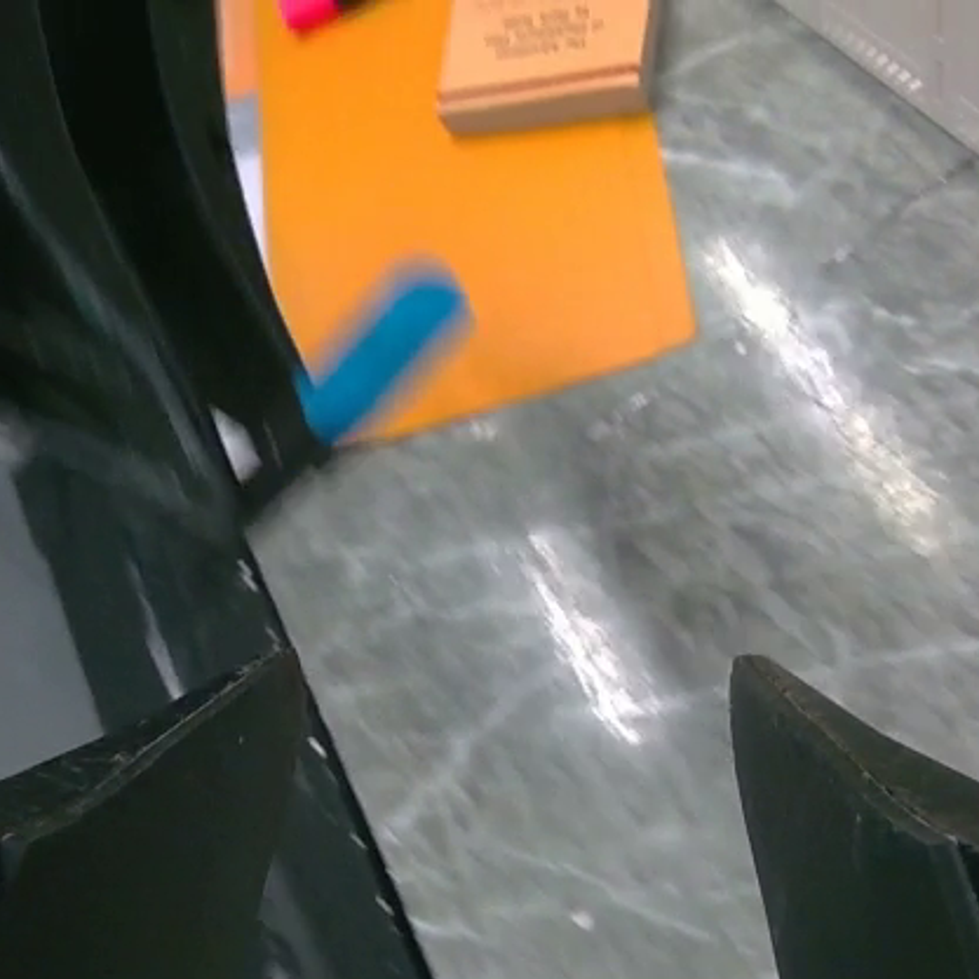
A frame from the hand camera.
What's the along-axis gap between the gripper tips and the orange folder at (555, 228)? Tell me briefly. -> 32.1 cm or so.
What's the along-axis gap between the gripper tips and the tan book? Tell me briefly. -> 38.0 cm or so.
What's the along-axis gap between the gripper tips and the blue-tipped marker? Tell me briefly. -> 7.4 cm or so.
Does the end effector have to travel left to line up with the blue-tipped marker? -> Yep.
What lateral correction lines the TCP up with the orange folder at (555, 228)? Tell me briefly. -> Around 0.8 cm right.
